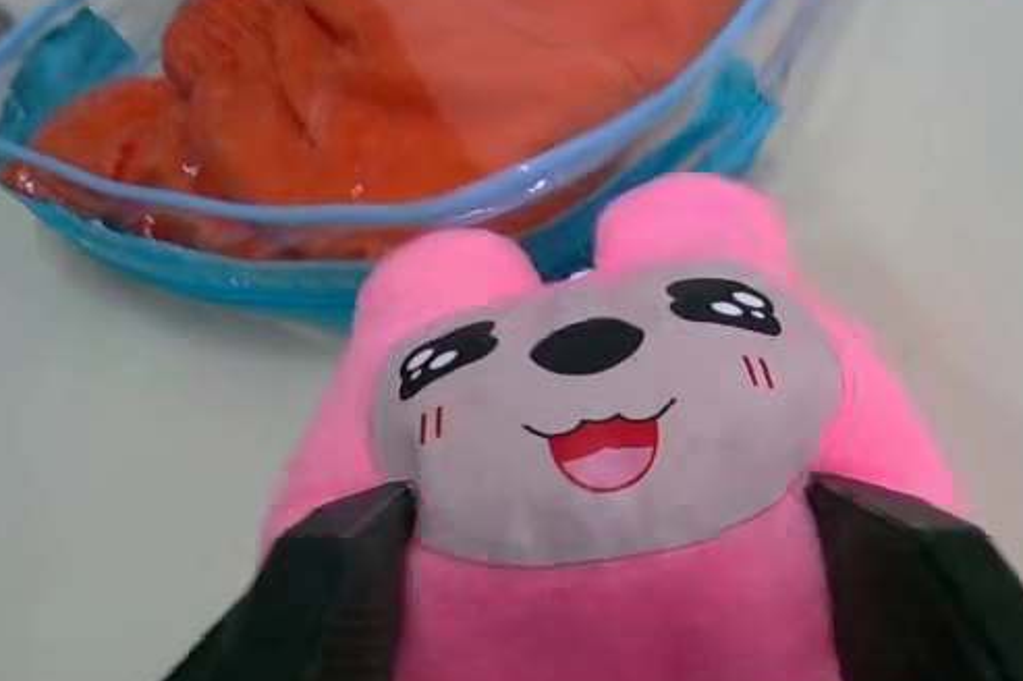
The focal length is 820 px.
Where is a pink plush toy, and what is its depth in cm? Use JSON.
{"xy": [609, 437], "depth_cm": 9.1}
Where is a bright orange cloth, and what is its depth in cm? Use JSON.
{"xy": [341, 69], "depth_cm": 18.7}
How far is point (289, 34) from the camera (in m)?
0.203
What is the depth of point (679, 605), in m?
0.088
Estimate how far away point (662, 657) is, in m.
0.090
